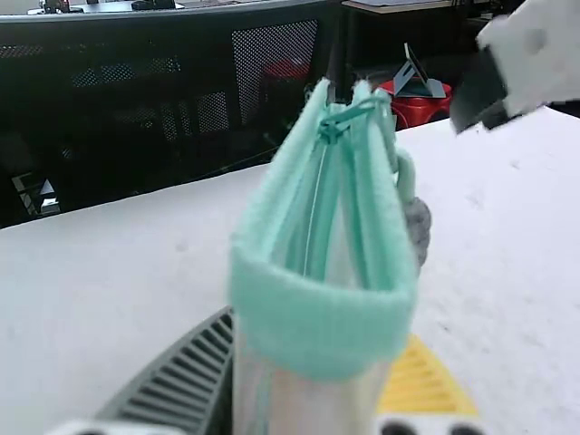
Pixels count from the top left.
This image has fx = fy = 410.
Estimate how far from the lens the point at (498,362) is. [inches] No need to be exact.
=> 11 in
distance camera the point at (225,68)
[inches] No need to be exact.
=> 24 in
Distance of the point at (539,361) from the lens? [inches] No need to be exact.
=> 11 in
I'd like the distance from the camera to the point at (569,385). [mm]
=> 272 mm
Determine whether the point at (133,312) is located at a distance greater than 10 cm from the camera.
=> yes
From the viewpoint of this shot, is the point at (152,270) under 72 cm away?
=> yes
